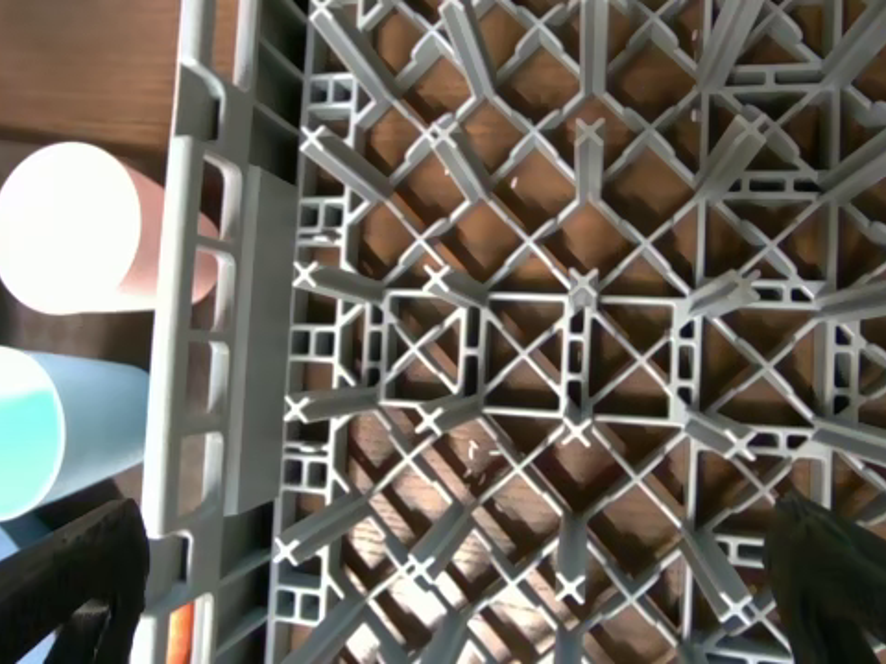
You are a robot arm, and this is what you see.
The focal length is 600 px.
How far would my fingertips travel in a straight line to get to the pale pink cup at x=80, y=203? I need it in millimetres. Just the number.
254
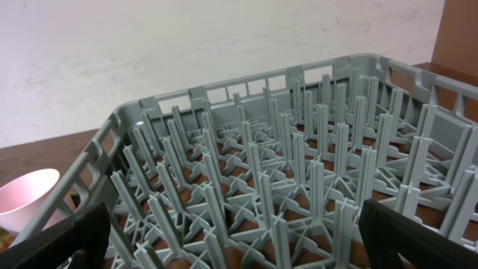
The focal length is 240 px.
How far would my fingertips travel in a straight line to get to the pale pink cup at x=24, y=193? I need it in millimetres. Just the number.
353
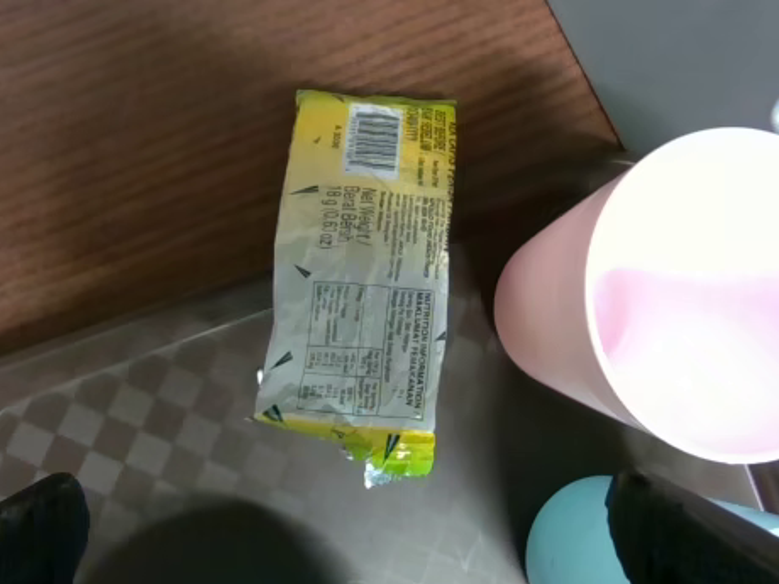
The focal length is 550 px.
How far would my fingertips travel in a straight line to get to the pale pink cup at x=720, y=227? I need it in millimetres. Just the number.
115
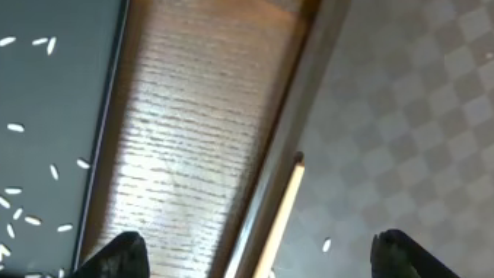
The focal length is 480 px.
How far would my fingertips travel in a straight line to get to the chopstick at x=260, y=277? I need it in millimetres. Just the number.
141
